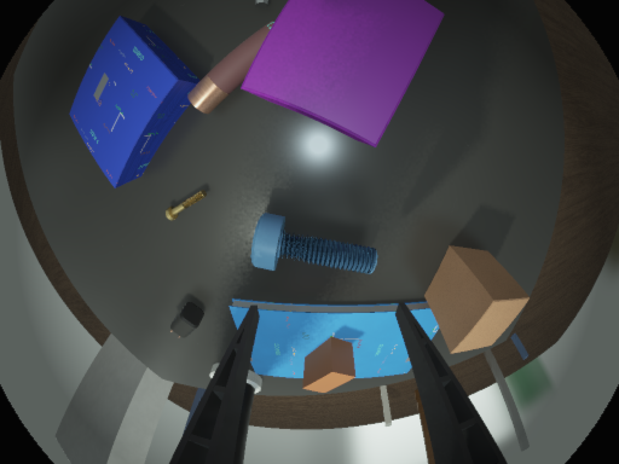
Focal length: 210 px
### How far forward is the bolt at pixel (306, 248), measured from the fingertips along where the gripper points?
4.0 centimeters

### What's the distance to the battery from the camera position?
9.4 centimeters

### Horizontal and vertical move so the jaws point at the charger?
14.1 centimeters to the left / 7.8 centimeters down

### Is the gripper going to be short of the block at pixel (329, 365) even after moving 4.9 centimeters in the direction it points?
no

### How far forward of the tool tip is the surface at (343, 299), along the tool axis?
6.6 centimeters

### Describe the move, relative to the hand, that would put the fingertips at the box at pixel (473, 299).
10.9 centimeters to the right / 0.7 centimeters down / 0.6 centimeters forward

### The book: still ahead of the fingertips after they advance 12 centimeters in the direction they face?
no

### Which way should you move, and how far in each direction, so you point directly at the block at pixel (329, 365)?
0.8 centimeters to the right / 10.4 centimeters down

